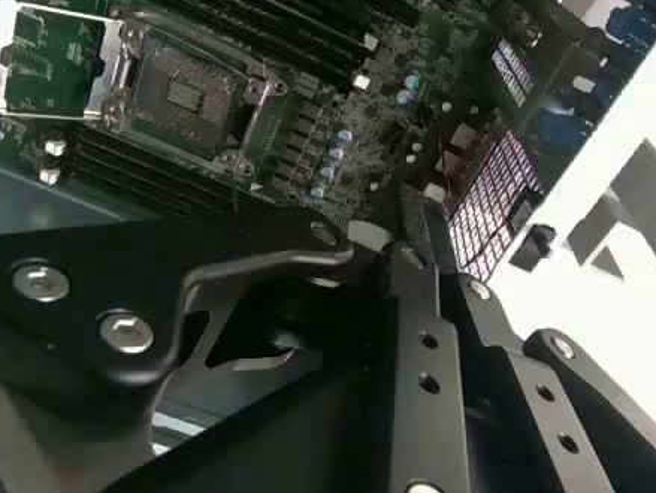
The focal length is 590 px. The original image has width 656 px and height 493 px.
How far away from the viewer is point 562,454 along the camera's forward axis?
0.077m

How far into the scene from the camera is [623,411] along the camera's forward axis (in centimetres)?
9.8

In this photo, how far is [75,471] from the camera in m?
0.066

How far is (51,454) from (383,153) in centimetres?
30.7

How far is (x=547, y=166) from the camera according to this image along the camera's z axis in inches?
8.30

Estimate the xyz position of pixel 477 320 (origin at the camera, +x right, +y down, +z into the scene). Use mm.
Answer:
(29, 14, 113)

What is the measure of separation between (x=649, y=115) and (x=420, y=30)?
166mm

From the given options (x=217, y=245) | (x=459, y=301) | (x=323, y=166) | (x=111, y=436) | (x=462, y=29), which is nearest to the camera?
(x=111, y=436)

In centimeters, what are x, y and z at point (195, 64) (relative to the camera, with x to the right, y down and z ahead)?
(-7.4, -10.2, 33.6)

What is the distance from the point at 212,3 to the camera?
0.317 meters

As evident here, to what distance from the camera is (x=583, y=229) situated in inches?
14.41

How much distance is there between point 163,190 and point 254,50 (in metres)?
0.109

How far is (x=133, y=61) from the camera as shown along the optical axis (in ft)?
1.102

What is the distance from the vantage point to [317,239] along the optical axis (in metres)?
0.109

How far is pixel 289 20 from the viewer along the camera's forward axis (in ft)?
1.046

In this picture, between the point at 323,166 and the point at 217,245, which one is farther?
the point at 323,166

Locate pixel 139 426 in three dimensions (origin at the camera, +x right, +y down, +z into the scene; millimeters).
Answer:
(-23, 22, 73)

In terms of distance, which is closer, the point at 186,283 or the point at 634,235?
the point at 186,283

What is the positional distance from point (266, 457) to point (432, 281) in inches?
2.15

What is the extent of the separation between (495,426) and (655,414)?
0.472 meters

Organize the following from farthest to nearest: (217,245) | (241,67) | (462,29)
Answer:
(241,67) > (462,29) > (217,245)

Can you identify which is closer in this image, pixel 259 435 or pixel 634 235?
pixel 259 435

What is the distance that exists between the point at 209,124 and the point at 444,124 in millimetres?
137
